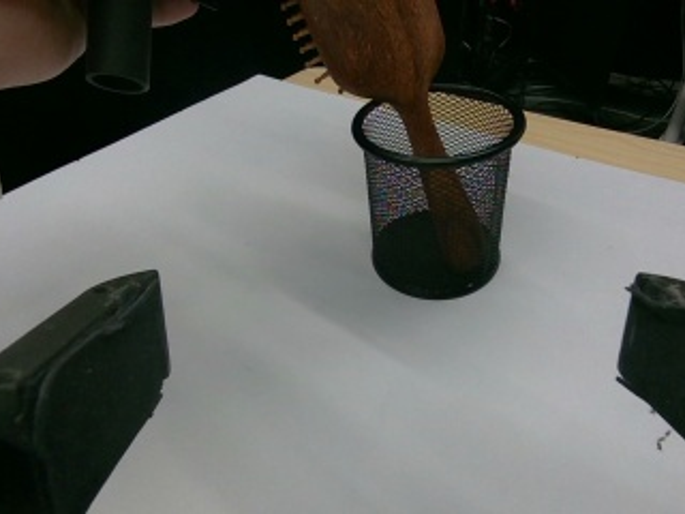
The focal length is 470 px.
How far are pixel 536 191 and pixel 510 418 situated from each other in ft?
0.626

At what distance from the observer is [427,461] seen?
0.682 feet

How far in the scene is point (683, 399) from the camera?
0.235ft

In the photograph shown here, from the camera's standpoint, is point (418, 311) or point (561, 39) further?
point (561, 39)

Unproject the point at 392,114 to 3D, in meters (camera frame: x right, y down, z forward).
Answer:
(0.029, -0.083, 0.269)

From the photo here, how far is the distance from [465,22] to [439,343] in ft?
5.674

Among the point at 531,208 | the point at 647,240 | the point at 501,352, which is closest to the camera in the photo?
the point at 501,352

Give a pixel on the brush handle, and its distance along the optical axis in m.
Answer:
[448, 202], 0.232 m

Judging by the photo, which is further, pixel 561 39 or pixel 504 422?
pixel 561 39

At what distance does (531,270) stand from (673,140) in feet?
4.796

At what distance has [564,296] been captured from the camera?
26.8 centimetres

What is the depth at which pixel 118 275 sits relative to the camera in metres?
0.332

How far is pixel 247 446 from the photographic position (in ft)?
0.735

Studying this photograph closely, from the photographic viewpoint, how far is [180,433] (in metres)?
0.234

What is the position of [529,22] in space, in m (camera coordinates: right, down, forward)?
(0.694, -0.868, 1.699)

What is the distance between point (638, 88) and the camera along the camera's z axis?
172.9 centimetres

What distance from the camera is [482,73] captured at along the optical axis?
180.5 cm

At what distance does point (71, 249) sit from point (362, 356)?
0.251 m
